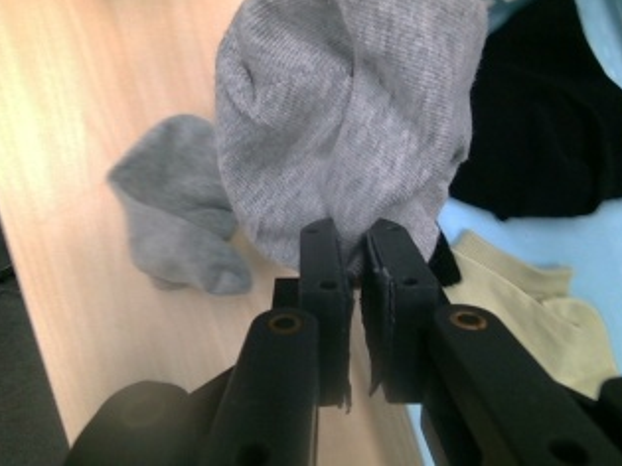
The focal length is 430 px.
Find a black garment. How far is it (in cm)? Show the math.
Position in the image: (575, 147)
Endpoints: (468, 202), (606, 78)
Size in the image = sqrt((606 - 468)**2 + (202 - 78)**2) = 186 px
Physical size ~ 10.7 cm
Distance = focal length * physical size / size in the image = 430 * 10.7 / 186 = 24.7 cm
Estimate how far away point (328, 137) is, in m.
0.116
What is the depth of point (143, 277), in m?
0.267
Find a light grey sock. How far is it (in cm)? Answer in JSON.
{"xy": [164, 182], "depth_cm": 25.1}
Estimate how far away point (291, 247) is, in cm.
13.2
